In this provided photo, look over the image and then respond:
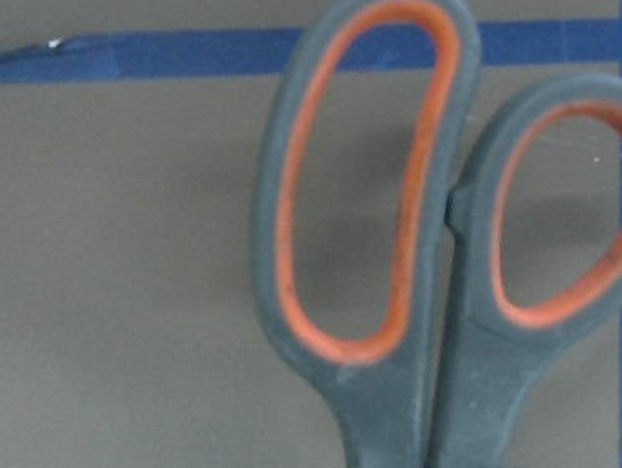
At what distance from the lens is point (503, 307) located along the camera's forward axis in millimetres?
150

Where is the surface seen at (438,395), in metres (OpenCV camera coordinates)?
(0.025, 0.031, 0.149)

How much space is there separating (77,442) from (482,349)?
0.093 metres

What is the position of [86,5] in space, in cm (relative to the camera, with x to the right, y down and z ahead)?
(-4.8, -4.8, 16.8)

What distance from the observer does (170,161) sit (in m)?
0.173

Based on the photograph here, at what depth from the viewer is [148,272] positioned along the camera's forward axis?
0.574 feet

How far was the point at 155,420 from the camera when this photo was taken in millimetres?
179

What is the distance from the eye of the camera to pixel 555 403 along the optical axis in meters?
0.187

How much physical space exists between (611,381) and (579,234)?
0.125 feet

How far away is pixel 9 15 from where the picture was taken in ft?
0.548

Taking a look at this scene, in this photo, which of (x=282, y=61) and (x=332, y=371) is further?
(x=282, y=61)

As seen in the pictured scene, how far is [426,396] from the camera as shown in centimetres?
14.8

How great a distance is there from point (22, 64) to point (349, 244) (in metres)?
0.080

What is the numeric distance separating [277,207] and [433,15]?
0.054 m

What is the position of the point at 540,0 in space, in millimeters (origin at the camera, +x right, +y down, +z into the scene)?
(53, -54, 177)

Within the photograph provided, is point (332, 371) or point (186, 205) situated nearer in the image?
point (332, 371)

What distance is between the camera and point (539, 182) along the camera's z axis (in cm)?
18.1

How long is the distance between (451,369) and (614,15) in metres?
0.094

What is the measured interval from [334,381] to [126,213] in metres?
0.062

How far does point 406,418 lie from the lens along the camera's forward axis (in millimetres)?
146

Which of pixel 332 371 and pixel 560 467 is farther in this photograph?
pixel 560 467
